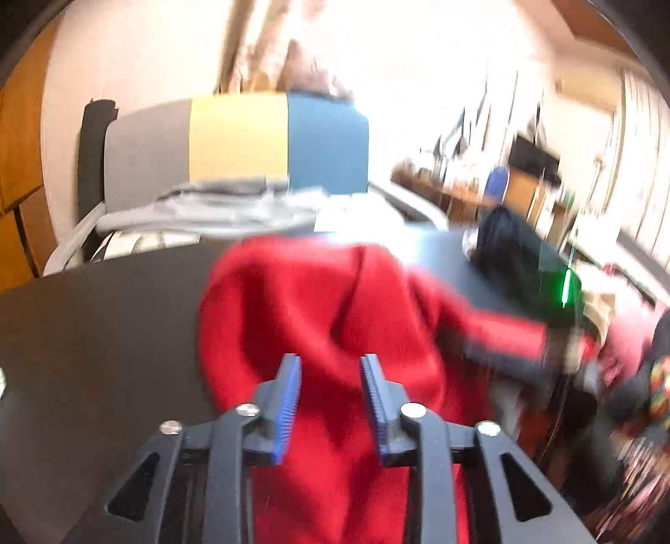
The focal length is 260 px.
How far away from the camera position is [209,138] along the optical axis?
753 millimetres

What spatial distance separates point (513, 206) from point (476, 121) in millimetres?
923

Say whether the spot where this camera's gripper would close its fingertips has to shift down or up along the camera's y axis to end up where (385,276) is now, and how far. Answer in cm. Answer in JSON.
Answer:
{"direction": "up", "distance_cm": 4.6}

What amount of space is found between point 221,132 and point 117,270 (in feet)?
2.265

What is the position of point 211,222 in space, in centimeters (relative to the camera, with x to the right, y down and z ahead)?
(-34.8, -20.2, 68.4)

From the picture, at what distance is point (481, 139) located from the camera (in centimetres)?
128.5

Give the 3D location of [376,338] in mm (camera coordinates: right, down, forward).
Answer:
(34, 34, 183)

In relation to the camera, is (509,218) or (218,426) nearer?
(218,426)

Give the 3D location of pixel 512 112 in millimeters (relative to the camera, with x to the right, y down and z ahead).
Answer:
(1468, -1439, 1289)

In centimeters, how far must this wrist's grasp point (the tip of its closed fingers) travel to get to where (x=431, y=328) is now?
11.9

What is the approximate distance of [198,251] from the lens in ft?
1.391

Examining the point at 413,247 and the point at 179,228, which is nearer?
the point at 413,247

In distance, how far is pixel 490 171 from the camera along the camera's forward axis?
4.916 ft

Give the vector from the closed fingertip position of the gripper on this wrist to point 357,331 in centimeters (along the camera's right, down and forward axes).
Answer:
(2.0, -0.6, 5.3)

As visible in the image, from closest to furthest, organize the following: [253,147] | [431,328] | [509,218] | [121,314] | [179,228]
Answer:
[431,328] < [121,314] < [509,218] < [179,228] < [253,147]

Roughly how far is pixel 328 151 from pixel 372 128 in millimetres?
501

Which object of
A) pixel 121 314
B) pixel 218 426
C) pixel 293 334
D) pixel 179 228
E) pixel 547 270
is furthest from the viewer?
pixel 179 228

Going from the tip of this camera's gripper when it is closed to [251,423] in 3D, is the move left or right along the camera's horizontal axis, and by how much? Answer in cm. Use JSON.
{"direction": "left", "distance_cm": 2.4}

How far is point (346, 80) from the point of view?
843mm

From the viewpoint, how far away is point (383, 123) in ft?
4.075

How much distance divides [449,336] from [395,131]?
1.493 meters

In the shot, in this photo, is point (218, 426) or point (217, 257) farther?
point (217, 257)

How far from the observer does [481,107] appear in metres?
1.140

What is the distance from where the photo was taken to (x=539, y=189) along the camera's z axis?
59.82 inches

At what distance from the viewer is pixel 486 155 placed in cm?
133.5

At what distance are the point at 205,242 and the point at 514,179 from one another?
2393mm

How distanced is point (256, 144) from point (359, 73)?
0.822m
